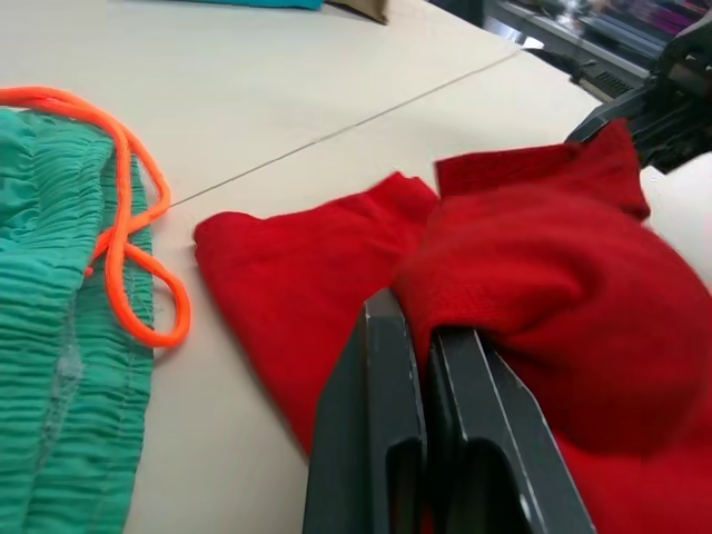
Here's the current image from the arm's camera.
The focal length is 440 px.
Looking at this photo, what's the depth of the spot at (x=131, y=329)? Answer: 13.3 cm.
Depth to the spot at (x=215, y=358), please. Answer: 15.2 cm.
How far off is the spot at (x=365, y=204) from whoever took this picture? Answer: 22.7 cm.
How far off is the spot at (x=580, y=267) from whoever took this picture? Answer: 7.8 cm.
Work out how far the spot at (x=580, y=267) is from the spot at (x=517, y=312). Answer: 1.7 cm.
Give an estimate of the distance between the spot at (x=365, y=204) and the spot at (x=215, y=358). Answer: 11.2 cm.
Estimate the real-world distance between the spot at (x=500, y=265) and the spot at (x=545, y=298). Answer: 1.0 cm.
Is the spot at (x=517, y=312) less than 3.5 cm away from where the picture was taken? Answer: No.
